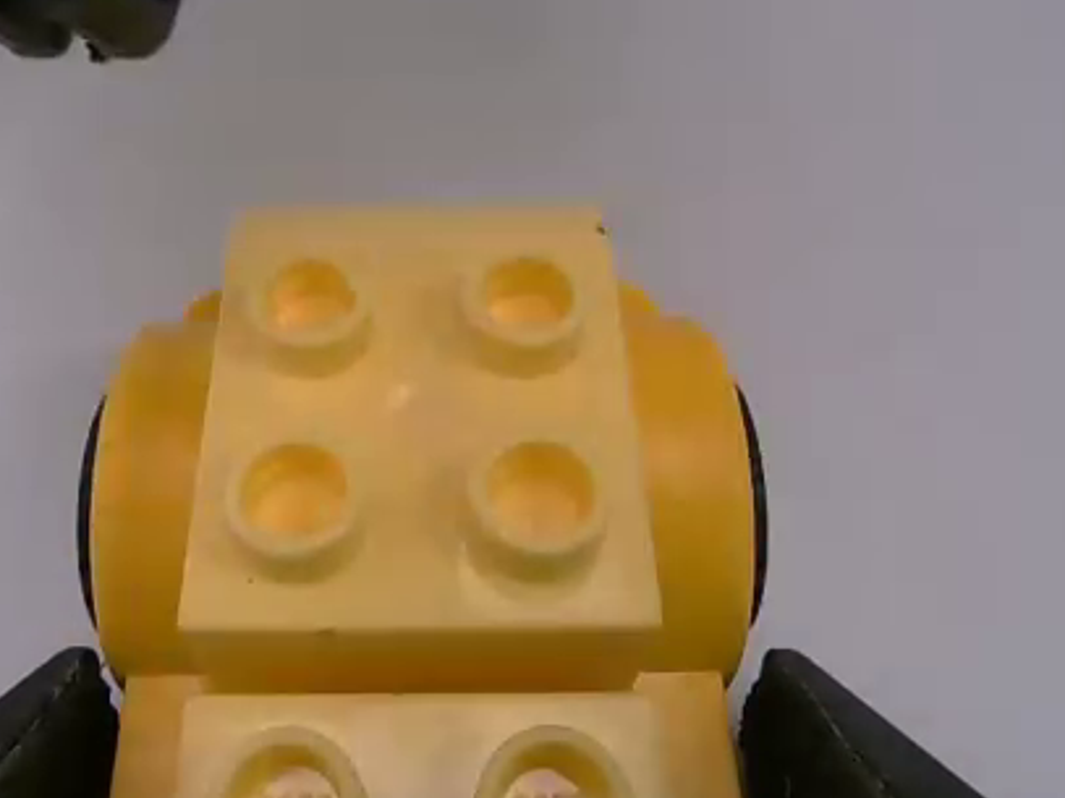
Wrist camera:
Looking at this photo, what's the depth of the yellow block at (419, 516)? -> 7.4 centimetres
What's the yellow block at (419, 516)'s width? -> 3.3 centimetres
